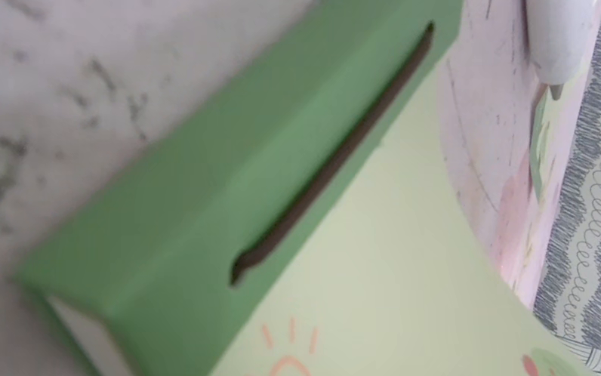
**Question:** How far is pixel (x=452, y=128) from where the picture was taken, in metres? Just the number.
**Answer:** 0.178

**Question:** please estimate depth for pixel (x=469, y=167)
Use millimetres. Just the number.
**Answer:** 205

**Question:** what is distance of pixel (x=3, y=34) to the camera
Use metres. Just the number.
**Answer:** 0.051

